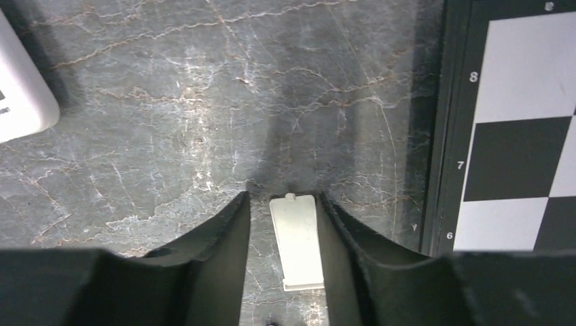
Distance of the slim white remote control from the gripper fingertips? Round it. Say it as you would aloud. eleven centimetres
